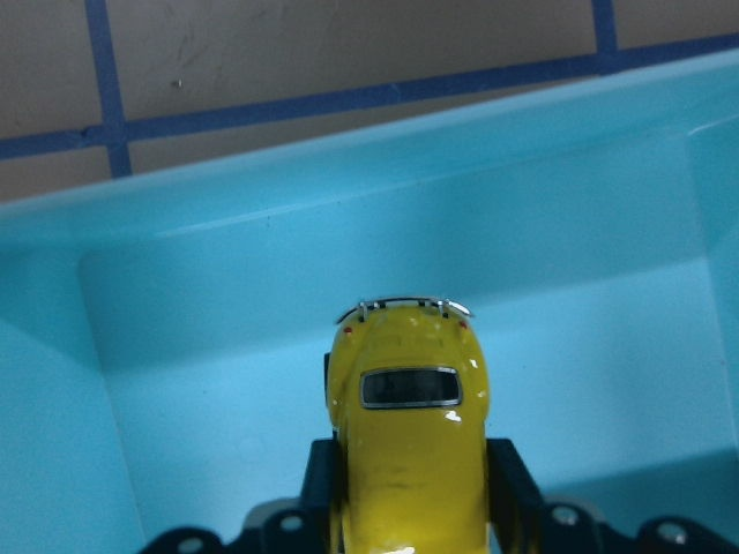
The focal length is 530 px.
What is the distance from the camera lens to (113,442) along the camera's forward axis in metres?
0.257

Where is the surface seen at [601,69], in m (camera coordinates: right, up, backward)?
(0.107, 0.097, -0.255)

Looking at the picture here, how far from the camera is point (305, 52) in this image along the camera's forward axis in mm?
254

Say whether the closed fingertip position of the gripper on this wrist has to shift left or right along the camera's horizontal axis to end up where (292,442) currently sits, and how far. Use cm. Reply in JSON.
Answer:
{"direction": "left", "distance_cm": 5.2}

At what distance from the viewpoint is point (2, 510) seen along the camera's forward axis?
0.641 feet

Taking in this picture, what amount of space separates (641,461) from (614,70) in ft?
0.626

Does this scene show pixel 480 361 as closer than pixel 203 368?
Yes

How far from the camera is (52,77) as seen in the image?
0.255 metres

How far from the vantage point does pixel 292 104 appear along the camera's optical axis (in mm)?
255

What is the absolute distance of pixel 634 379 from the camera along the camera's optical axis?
0.261 metres

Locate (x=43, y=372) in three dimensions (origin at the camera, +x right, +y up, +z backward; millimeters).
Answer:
(-143, -42, -227)

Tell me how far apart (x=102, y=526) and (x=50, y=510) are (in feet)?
0.103

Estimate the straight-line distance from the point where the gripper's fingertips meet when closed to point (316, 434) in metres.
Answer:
0.111

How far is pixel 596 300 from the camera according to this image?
0.259 meters

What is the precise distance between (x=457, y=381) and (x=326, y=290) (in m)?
0.123

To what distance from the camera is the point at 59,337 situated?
9.42 inches

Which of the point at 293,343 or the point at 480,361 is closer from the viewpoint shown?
the point at 480,361

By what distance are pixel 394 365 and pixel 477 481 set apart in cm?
3.8

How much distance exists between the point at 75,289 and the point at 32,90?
0.098 meters

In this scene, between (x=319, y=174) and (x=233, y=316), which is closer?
(x=319, y=174)

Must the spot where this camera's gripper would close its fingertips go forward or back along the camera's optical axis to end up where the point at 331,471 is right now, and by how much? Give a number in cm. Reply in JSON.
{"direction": "back", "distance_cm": 2.3}

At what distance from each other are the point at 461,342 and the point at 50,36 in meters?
0.246

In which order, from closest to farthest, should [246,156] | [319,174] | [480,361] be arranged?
1. [480,361]
2. [319,174]
3. [246,156]

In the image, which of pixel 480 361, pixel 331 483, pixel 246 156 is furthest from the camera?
pixel 246 156

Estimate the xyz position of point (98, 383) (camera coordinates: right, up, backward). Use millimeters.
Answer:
(-133, -53, -256)

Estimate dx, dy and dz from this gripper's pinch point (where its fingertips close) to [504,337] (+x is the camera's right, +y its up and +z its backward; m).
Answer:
(0.051, 0.029, -0.100)

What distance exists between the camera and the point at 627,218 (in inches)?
10.13
